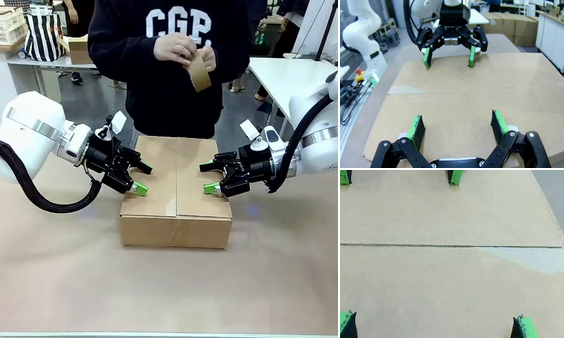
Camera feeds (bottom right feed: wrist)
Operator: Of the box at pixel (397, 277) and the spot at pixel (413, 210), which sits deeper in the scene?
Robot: the spot at pixel (413, 210)
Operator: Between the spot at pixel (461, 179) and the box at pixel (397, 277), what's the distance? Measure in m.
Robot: 0.119 m
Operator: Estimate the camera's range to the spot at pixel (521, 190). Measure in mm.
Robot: The depth is 255 mm.
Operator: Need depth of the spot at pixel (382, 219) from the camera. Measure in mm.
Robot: Roughly 206 mm from the viewpoint.
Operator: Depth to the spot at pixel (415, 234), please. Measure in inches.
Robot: About 7.9 in from the camera.
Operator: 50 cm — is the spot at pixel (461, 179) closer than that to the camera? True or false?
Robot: true
